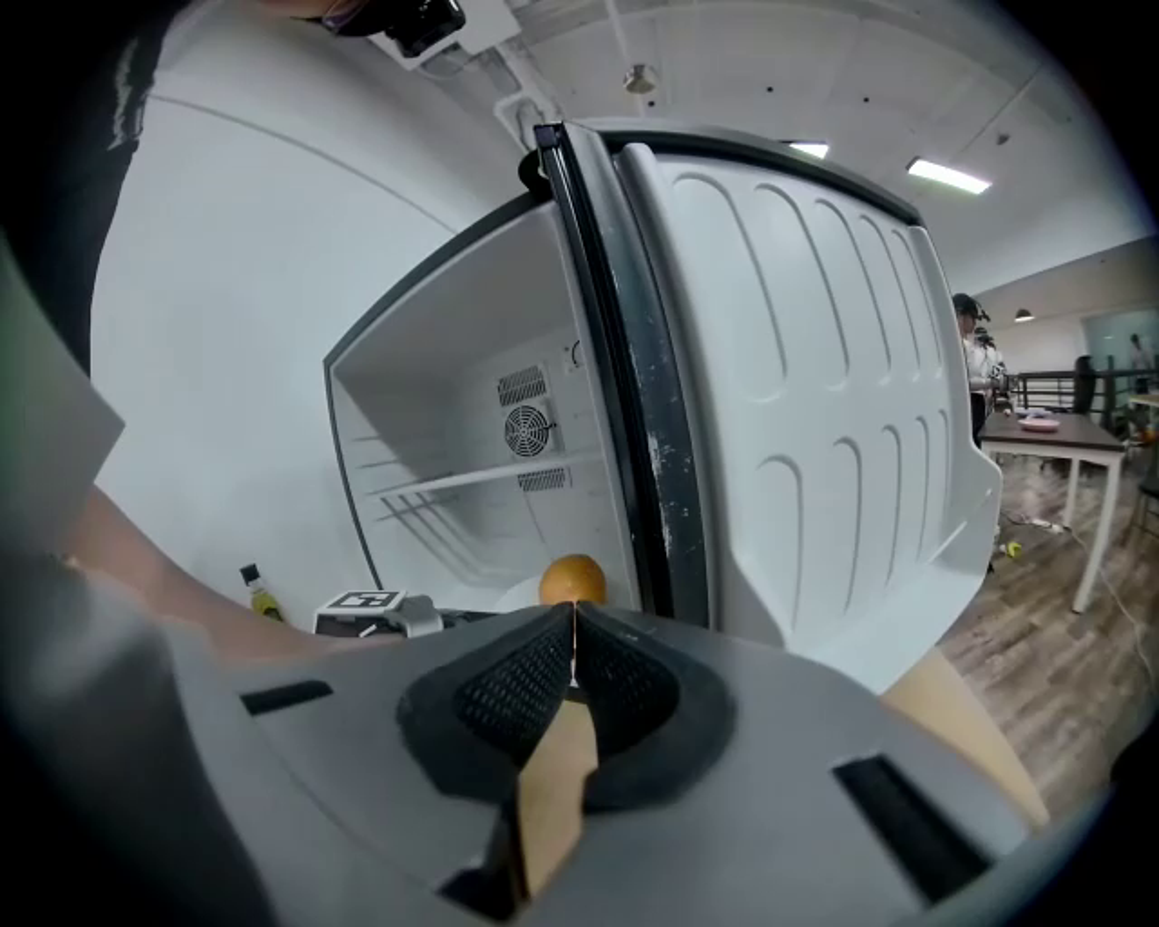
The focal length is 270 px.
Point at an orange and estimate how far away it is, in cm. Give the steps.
Position in the image: (573, 582)
Endpoints: (540, 579), (605, 579)
Apparent size = 605 − 540 = 65 px
Actual size ≈ 6.6 cm
Depth = focal length × actual size ÷ apparent size = 270 × 6.6 ÷ 65 = 27.4 cm
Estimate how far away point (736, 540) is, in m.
0.109
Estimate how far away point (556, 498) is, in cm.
41.7
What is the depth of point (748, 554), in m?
0.108
